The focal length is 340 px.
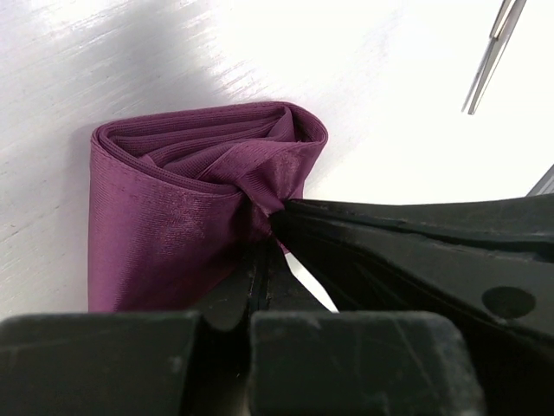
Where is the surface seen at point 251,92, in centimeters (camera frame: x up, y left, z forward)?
(4.4, 1.0, 12.3)

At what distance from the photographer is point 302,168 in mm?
117

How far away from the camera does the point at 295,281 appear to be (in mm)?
100

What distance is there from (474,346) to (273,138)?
3.37 inches

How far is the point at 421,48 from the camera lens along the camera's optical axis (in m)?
0.17

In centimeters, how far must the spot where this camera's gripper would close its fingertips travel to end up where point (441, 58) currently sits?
14.9

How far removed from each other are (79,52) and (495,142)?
1.056 ft

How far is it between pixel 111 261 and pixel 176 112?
4.9 cm

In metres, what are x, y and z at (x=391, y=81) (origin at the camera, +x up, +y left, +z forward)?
(0.067, -0.057, 0.172)

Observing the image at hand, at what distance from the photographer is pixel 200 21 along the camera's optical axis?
10.1 centimetres

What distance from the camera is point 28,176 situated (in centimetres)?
9.0

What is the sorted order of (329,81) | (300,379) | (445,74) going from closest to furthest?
(300,379), (329,81), (445,74)

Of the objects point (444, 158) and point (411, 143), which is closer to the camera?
point (411, 143)

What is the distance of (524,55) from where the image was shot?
26.1 centimetres

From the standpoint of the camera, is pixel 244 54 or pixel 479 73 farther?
pixel 479 73

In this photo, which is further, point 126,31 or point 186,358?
point 126,31

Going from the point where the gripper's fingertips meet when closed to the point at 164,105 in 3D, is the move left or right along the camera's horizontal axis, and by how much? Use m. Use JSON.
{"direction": "left", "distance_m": 0.030}

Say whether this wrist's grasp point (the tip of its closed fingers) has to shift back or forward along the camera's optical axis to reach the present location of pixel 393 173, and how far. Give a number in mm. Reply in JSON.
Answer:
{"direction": "forward", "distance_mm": 59}

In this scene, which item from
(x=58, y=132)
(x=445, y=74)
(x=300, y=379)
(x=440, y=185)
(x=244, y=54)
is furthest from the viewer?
(x=440, y=185)

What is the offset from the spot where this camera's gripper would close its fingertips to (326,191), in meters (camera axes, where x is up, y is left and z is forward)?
(0.027, -0.030, 0.024)

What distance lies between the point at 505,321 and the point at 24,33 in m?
0.12

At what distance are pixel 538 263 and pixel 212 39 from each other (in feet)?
0.35

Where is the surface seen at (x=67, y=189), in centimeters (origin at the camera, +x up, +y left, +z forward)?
(0.7, 6.1, 9.7)

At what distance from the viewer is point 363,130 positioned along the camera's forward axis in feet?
0.57

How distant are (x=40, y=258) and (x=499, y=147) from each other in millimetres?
353

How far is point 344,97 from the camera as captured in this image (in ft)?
0.51

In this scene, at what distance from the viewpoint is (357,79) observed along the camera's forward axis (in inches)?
6.11
